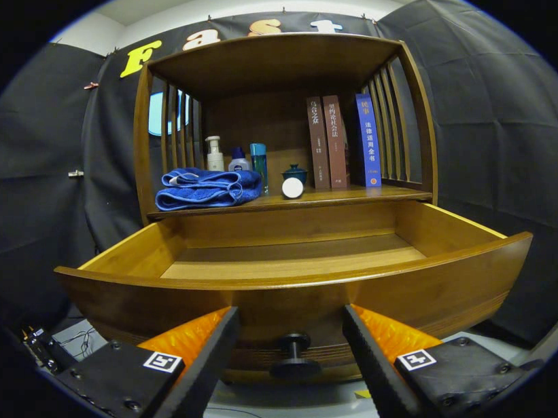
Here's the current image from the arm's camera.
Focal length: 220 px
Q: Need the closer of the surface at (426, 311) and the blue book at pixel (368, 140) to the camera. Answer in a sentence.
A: Looking at the surface at (426, 311) and the blue book at pixel (368, 140), the camera sits closer to the surface at (426, 311).
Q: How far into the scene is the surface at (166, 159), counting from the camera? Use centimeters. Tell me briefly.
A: The surface at (166, 159) sits 45.1 centimeters from the camera.
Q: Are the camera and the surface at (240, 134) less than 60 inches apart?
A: Yes.
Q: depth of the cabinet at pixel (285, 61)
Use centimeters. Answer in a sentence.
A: The cabinet at pixel (285, 61) appears at a camera distance of 42.7 centimeters.
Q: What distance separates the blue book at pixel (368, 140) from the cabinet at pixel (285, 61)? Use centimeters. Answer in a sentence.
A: The 3D distance between the blue book at pixel (368, 140) and the cabinet at pixel (285, 61) comes to 30.5 centimeters.
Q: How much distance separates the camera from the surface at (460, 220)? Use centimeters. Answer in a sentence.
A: The distance between the lens and the surface at (460, 220) is 22.9 centimeters.
